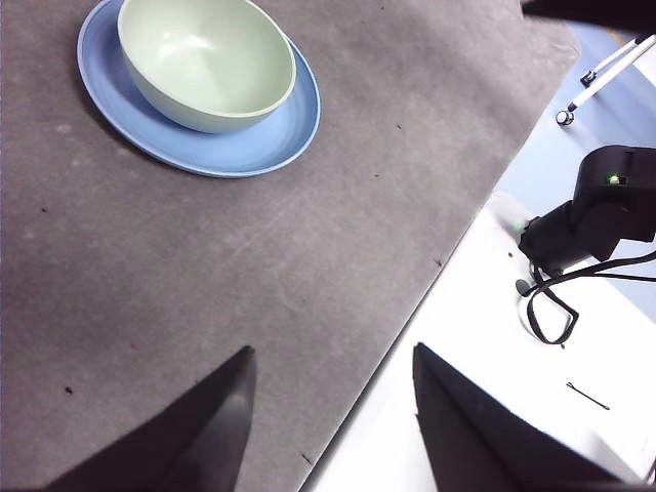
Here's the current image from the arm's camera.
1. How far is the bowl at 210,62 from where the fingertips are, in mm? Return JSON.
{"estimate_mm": 384}
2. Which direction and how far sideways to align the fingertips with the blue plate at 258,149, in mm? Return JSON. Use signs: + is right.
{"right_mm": -69}
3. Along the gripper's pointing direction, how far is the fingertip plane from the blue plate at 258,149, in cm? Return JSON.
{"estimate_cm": 31}
